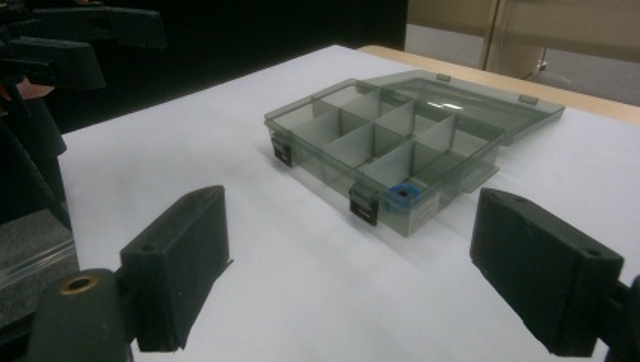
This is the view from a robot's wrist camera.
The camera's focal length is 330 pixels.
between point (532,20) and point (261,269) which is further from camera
point (532,20)
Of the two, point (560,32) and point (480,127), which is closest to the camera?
point (480,127)
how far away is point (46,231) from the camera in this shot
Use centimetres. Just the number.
131.7
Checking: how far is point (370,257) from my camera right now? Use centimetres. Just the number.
23.9
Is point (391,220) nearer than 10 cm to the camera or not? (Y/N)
N.
